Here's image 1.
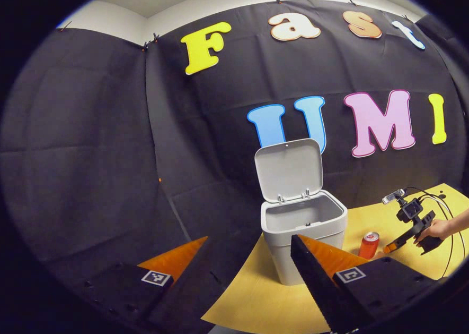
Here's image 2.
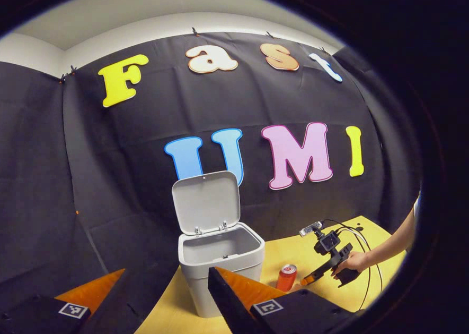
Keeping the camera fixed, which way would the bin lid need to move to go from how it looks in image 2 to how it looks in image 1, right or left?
Right.

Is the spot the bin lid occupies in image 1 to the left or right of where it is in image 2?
Right.

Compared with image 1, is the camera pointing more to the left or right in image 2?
Right.

